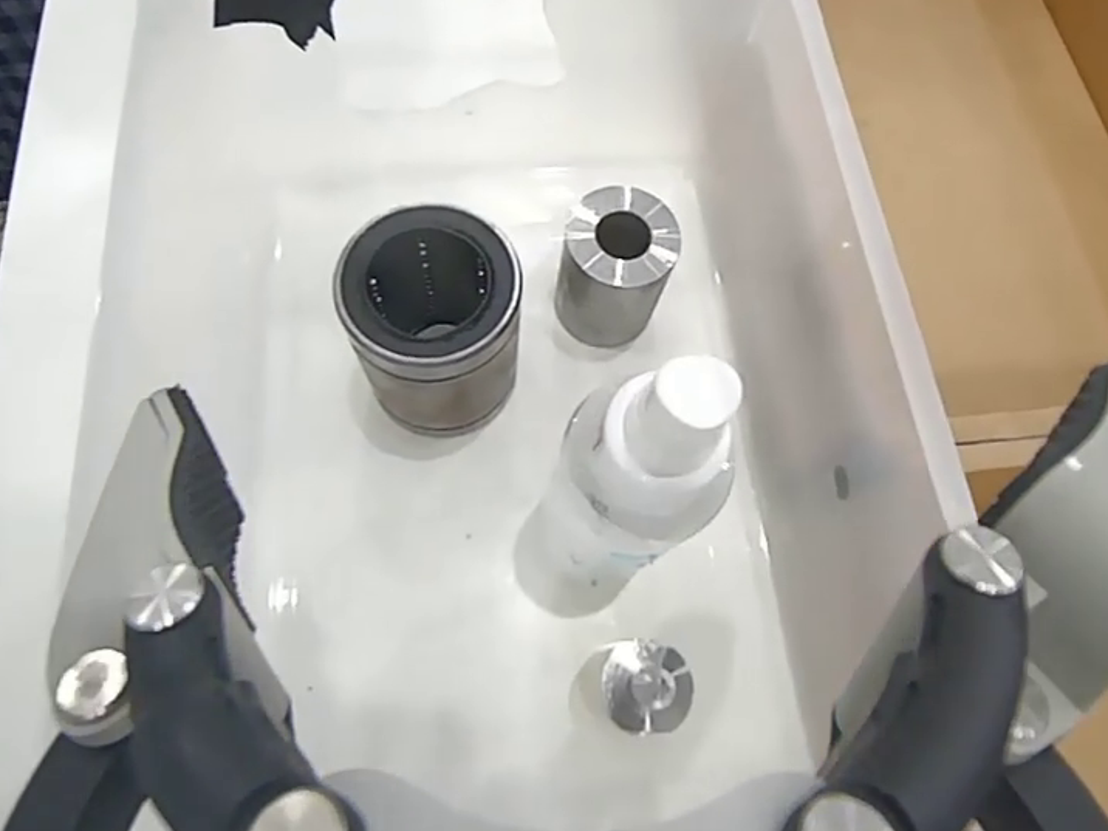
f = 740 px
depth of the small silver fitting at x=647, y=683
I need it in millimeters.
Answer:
About 193 mm.
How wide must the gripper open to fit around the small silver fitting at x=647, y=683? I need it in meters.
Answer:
0.025 m
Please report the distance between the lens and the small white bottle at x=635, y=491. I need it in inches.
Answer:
Around 5.8 in.
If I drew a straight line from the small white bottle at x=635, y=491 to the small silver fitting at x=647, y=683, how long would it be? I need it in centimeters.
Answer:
They're about 7.6 cm apart.
